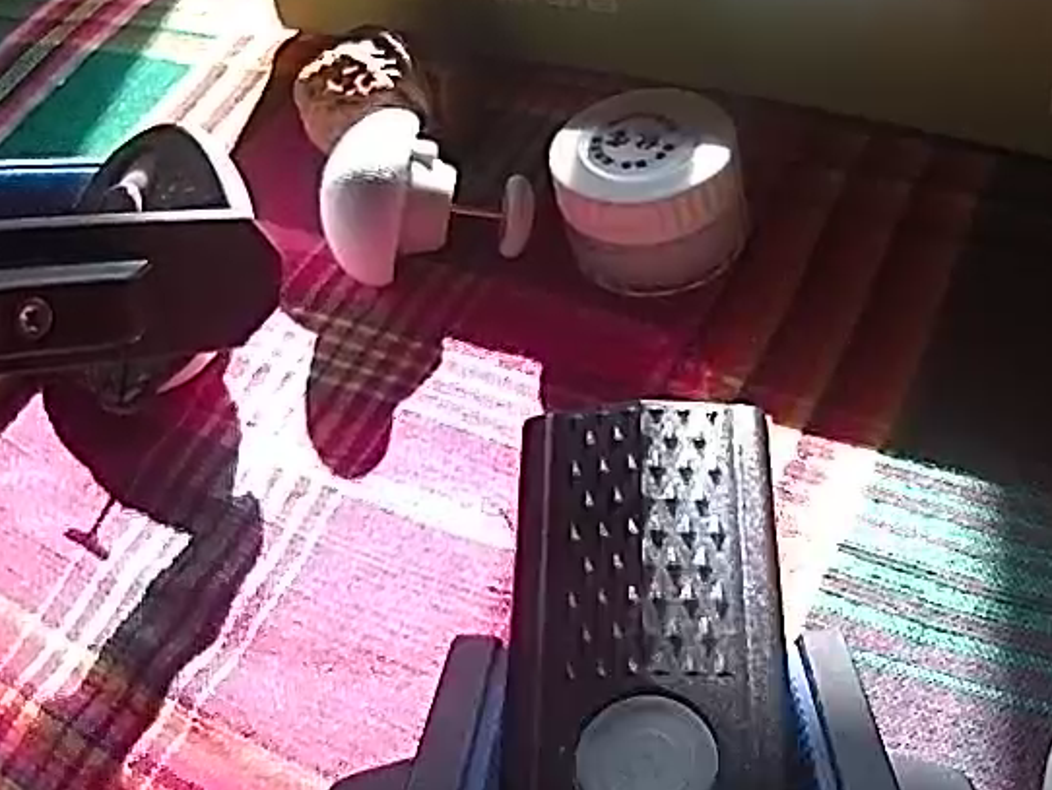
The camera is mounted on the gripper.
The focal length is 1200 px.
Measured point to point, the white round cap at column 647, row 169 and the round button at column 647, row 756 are 8.6 cm apart.
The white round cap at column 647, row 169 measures 2.6 cm across.
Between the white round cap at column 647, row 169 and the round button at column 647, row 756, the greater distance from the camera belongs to the white round cap.
